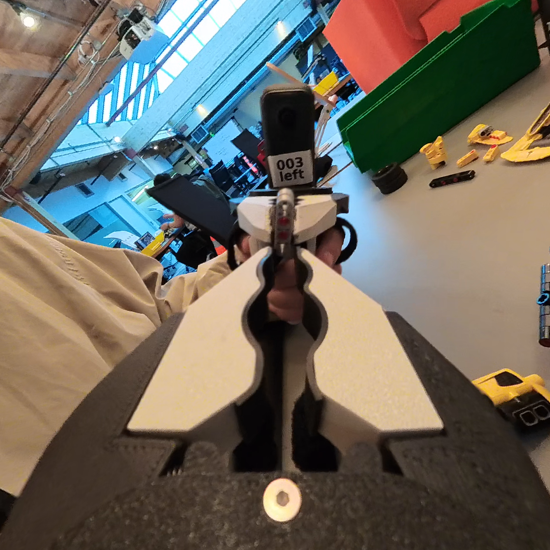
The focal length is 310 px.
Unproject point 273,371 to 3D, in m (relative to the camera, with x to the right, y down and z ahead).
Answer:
(0.000, 0.097, 0.308)

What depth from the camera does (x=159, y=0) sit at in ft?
14.598

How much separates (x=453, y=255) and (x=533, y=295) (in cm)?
8.4

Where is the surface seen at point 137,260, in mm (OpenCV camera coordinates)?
(-189, -19, 447)

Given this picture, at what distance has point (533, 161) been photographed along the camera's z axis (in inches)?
11.59

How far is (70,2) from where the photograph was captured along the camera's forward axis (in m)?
4.005

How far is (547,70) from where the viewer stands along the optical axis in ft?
1.370

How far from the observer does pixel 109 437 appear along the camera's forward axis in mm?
63

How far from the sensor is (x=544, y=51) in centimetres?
47.0

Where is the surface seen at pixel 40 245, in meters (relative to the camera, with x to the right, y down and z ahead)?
(-0.255, -0.031, 0.357)

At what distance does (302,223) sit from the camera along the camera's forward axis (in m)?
0.163

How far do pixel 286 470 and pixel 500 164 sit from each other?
364 mm

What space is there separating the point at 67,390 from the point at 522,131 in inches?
20.83

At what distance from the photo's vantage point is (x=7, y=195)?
5.137 meters

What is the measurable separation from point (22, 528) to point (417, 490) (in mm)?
63

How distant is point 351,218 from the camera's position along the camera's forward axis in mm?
497
